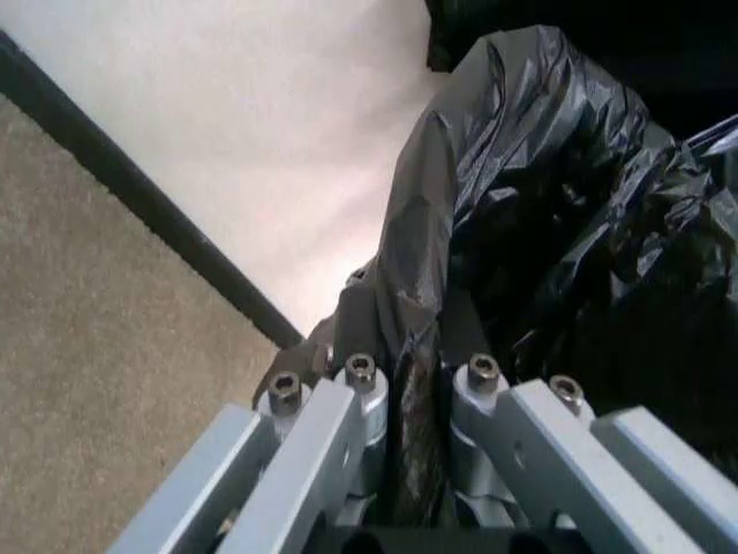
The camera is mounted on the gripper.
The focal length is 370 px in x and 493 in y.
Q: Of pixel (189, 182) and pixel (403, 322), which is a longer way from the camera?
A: Pixel (189, 182).
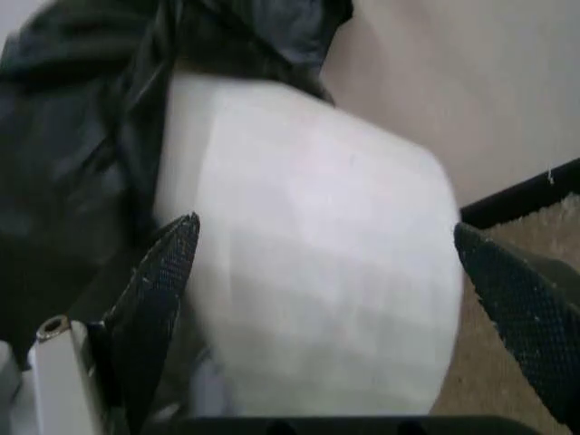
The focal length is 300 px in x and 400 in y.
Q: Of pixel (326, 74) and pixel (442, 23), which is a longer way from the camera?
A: Pixel (326, 74).
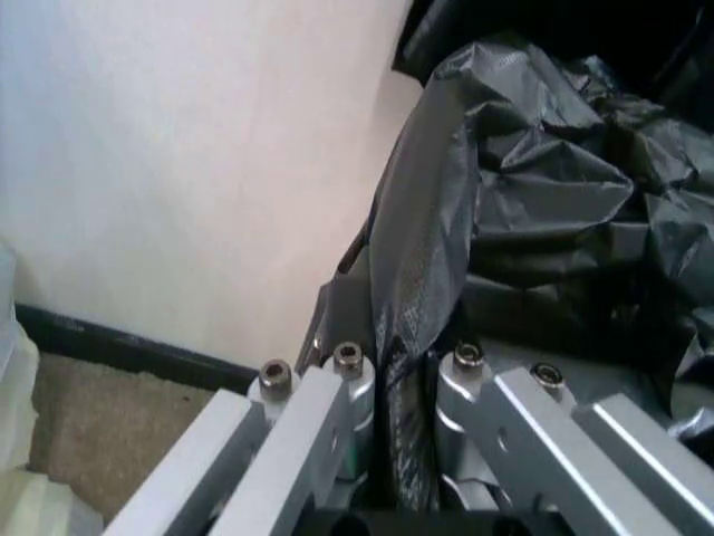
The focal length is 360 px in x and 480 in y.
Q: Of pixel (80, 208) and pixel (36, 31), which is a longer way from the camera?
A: Pixel (80, 208).
